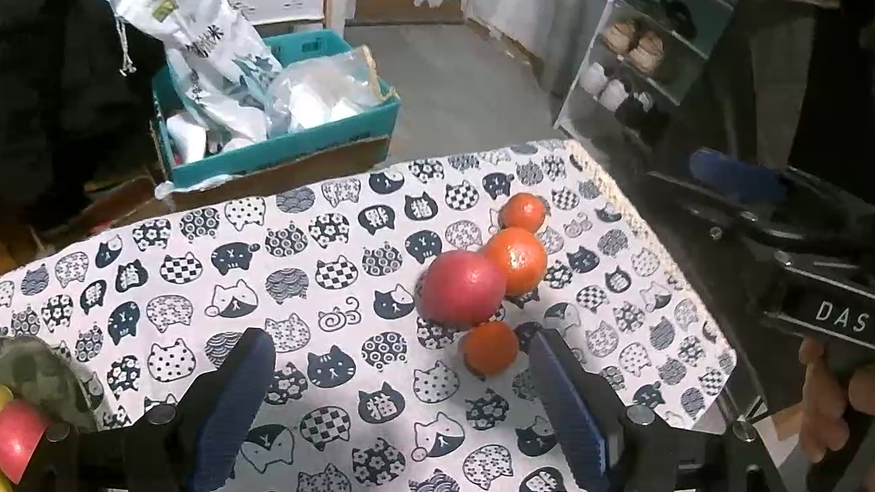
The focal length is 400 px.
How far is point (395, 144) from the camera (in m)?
1.09
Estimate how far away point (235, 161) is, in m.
0.48
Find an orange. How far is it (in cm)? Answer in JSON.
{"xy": [516, 252], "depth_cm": 36.7}
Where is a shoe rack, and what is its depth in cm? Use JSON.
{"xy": [690, 34], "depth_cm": 79.9}
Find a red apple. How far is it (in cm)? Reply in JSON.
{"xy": [462, 287], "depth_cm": 32.7}
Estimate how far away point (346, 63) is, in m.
0.53
